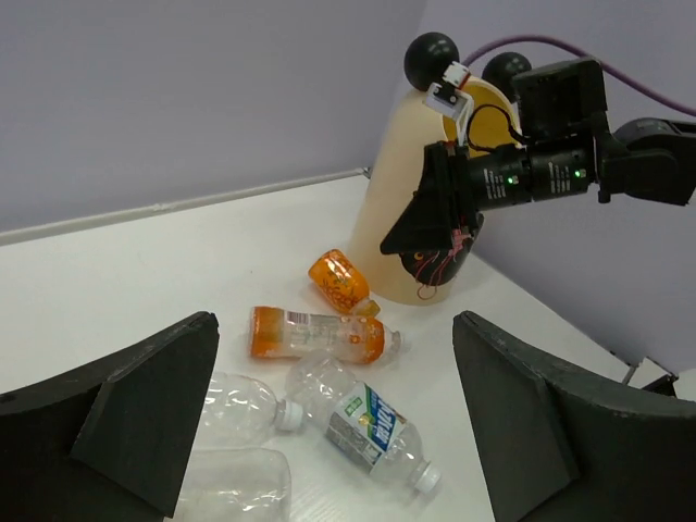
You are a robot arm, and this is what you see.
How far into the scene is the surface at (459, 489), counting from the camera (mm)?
485 millimetres
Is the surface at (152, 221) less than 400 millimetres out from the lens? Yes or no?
no
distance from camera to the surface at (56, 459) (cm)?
6.8 centimetres
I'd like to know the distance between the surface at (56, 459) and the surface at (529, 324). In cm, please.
78.9 centimetres
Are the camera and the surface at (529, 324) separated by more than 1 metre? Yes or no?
no
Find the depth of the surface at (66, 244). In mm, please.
606 millimetres
